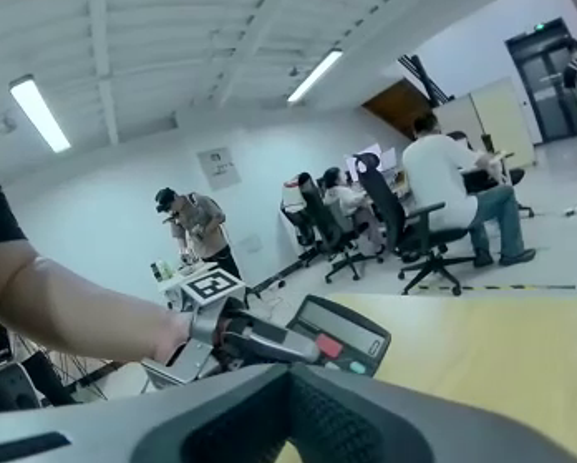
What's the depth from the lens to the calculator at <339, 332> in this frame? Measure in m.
I'd estimate 0.264 metres.
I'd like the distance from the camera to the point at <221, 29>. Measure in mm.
I'd estimate 2219 millimetres.
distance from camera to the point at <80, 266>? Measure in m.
Roughly 2.635 metres from the viewpoint.
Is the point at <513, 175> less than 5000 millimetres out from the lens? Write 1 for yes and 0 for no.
1
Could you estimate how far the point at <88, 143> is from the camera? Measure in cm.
Around 285.6 centimetres.
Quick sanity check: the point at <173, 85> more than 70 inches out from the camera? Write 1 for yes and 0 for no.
1
